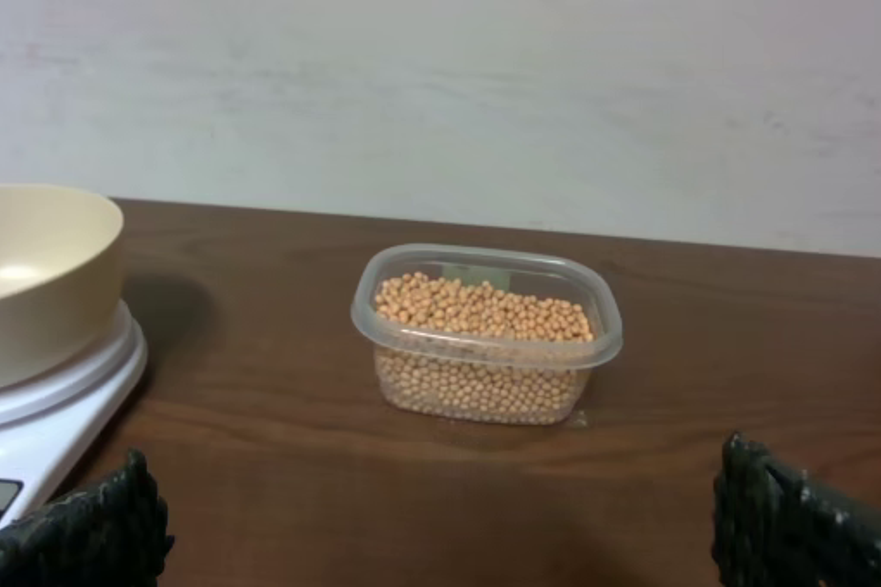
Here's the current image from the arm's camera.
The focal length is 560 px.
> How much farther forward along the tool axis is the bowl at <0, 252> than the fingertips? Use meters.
0.278 m
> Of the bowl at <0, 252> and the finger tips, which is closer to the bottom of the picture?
the finger tips
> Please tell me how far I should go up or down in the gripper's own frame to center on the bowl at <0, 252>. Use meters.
down by 0.049 m
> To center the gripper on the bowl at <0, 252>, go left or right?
left
